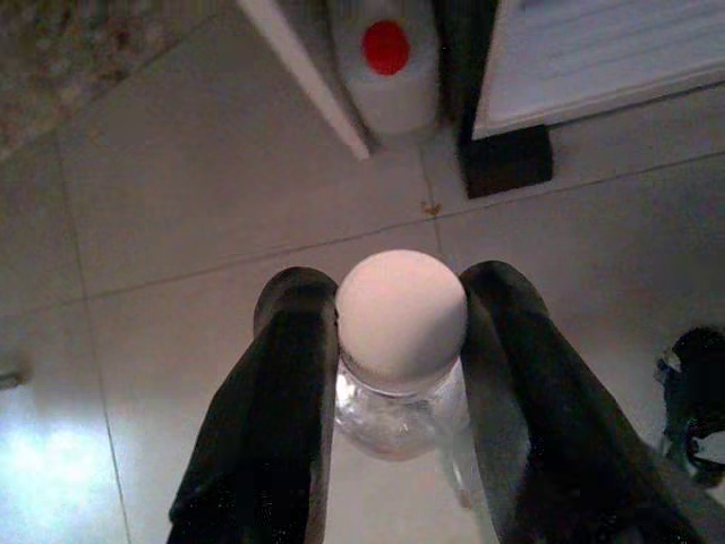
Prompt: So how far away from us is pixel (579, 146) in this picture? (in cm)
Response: 58.9 centimetres

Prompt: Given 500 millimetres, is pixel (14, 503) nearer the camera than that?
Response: No

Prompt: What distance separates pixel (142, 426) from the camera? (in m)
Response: 0.752 metres

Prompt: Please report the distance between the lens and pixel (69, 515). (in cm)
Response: 78.4 centimetres

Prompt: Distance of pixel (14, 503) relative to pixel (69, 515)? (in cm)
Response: 10.9 centimetres

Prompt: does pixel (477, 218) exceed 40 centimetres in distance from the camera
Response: Yes

